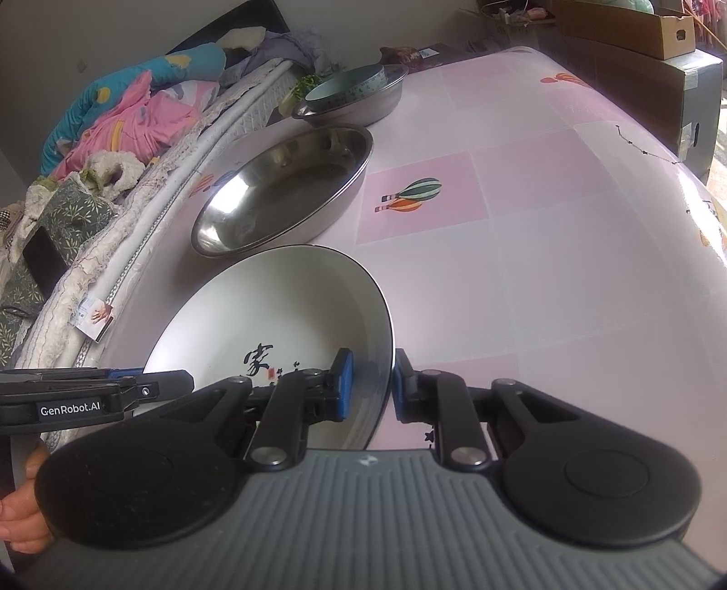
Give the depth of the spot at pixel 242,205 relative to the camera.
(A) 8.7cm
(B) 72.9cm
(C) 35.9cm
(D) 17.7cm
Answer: C
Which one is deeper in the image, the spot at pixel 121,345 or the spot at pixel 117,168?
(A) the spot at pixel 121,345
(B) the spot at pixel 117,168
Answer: B
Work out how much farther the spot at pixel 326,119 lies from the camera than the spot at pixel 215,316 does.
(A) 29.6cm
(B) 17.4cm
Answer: B
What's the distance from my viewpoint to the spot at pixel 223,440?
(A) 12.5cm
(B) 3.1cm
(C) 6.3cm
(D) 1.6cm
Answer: C
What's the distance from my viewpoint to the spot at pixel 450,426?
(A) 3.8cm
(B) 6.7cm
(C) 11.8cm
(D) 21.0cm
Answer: B
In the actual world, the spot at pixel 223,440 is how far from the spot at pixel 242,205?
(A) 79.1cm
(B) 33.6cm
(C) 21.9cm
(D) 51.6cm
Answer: B
